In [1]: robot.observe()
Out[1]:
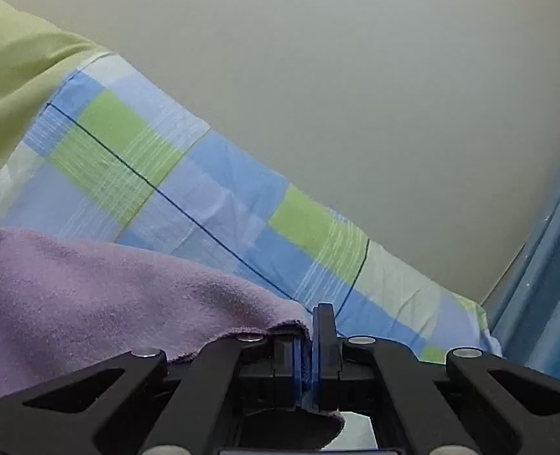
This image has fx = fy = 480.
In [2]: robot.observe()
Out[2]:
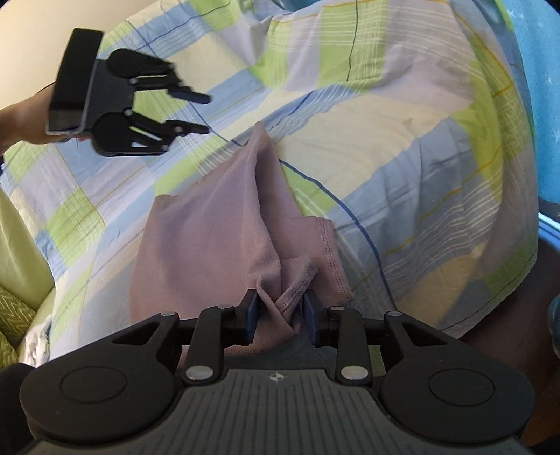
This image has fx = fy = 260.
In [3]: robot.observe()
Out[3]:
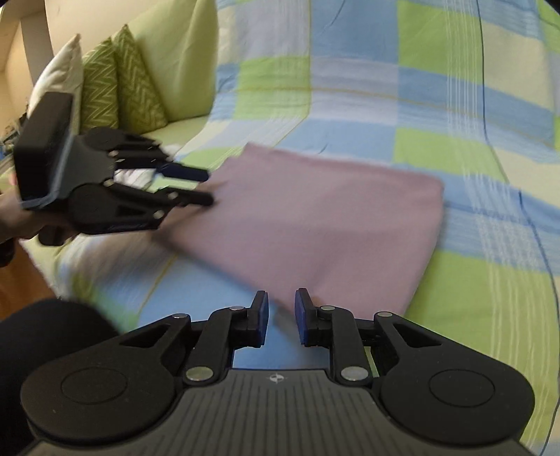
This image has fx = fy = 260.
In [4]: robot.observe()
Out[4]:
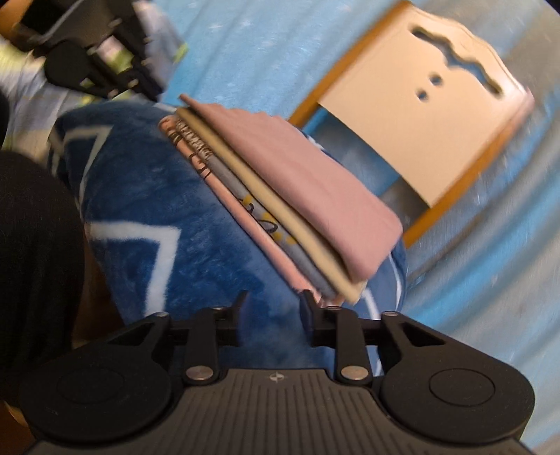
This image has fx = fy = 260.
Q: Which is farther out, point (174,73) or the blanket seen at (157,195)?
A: Point (174,73)
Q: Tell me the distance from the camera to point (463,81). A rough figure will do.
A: 36 cm
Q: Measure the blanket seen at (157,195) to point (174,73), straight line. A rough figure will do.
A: 55 cm
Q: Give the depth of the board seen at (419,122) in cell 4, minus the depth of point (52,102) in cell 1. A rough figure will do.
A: -24 cm
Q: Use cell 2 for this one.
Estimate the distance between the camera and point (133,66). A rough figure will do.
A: 21 cm
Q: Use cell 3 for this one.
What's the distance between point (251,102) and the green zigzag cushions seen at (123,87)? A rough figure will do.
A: 45 cm
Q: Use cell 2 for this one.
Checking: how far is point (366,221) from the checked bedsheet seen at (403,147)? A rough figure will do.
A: 9 cm
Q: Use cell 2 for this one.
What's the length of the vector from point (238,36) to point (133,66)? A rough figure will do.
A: 47 cm
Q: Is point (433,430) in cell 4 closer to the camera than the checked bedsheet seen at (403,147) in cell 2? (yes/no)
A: Yes
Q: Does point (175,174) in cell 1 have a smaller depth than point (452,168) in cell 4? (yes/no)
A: No
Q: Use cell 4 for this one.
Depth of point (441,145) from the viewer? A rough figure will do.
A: 43 cm
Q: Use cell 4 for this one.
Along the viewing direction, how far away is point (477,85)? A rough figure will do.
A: 35 cm
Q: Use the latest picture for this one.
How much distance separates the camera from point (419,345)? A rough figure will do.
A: 7 cm
